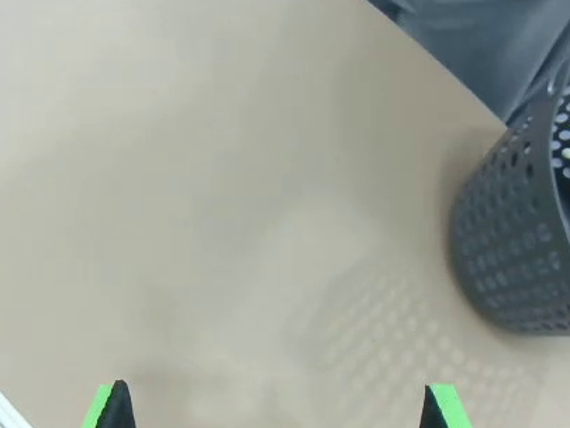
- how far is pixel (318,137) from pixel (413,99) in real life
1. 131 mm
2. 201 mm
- 1
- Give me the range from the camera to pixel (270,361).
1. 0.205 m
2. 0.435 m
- 2
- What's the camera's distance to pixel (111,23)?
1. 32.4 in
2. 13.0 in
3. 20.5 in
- 3
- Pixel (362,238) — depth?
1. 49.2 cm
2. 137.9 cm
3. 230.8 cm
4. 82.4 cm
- 1
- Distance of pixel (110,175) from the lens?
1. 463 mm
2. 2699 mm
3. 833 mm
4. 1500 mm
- 1
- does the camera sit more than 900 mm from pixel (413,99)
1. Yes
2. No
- 2
